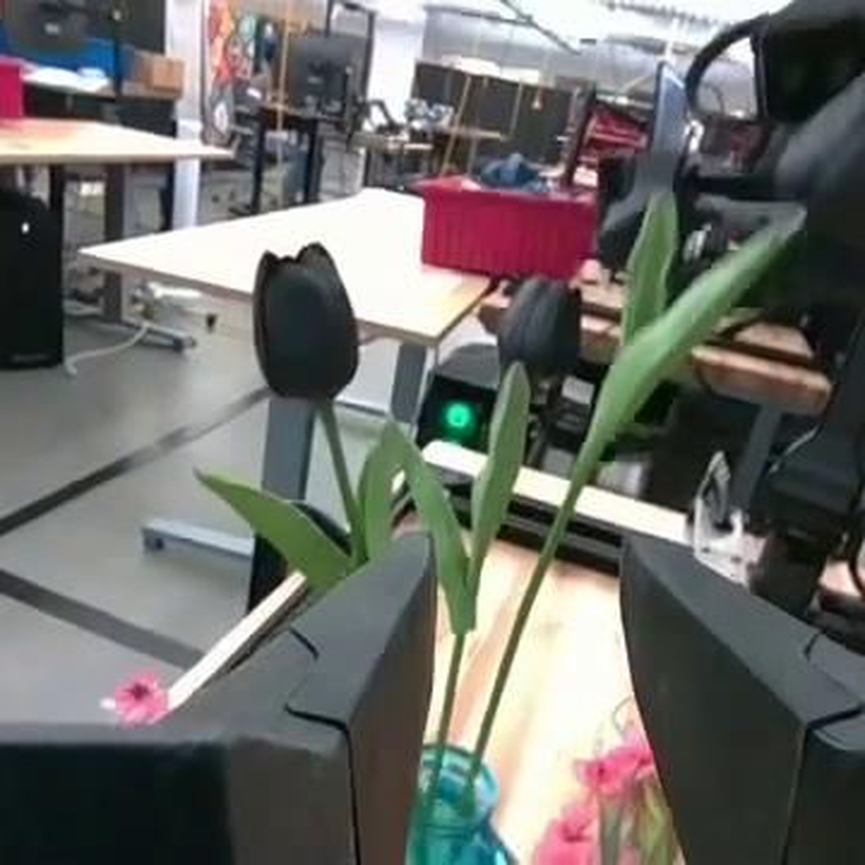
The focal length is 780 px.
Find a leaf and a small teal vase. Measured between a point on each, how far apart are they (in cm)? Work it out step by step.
Leaf: pixel (512, 407), depth ≈ 31.3 cm
Small teal vase: pixel (457, 830), depth ≈ 31.2 cm
Gap across the image ≈ 17.2 cm
Depth gap = 31.3 - 31.2 = 0.1 cm
Straight-line distance = √(gap across the image² + depth gap²) = √(17.2² + 0.1²) = 17.2 cm
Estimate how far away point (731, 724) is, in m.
0.073
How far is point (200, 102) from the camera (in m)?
4.708
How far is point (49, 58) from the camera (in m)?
3.677
